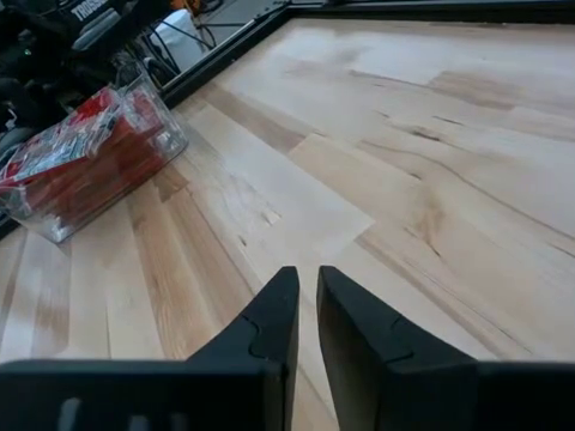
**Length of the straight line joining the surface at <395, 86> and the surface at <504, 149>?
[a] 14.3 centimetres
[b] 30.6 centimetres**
[a] 14.3 centimetres

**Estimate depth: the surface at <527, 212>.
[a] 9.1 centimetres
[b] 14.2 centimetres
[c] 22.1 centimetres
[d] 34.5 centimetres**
[c] 22.1 centimetres

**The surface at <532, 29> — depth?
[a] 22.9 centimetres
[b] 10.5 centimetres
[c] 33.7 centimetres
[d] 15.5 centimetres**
[c] 33.7 centimetres

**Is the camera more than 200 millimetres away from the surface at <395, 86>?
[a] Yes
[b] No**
[a] Yes

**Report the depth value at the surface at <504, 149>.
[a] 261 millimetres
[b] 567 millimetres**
[a] 261 millimetres

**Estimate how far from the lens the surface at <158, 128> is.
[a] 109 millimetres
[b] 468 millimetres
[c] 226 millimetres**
[b] 468 millimetres

